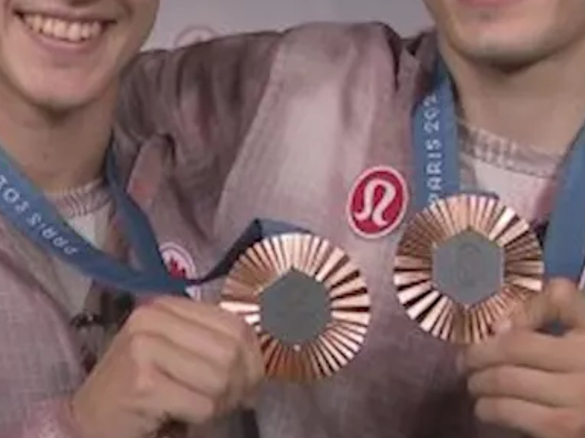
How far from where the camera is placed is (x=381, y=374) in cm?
136

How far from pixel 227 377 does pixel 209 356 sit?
2cm

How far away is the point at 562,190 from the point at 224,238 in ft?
1.13

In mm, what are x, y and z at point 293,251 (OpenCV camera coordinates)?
(0, 25, 1098)

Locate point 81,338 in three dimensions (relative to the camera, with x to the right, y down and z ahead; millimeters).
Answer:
(-189, 107, 1292)

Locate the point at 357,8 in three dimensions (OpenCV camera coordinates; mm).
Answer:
(229, -750, 5088)

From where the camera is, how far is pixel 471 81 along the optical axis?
136 cm

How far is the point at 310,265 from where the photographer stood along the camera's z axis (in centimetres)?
110

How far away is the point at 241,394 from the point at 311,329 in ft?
0.29

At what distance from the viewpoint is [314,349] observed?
42.6 inches

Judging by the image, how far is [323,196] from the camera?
4.60ft

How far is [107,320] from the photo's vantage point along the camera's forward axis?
131 cm

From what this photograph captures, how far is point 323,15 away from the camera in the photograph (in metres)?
5.18

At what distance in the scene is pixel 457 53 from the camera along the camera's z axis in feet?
4.35

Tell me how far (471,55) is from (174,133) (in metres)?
0.34

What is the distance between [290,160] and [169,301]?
42 centimetres

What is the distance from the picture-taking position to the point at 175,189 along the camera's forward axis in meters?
1.42
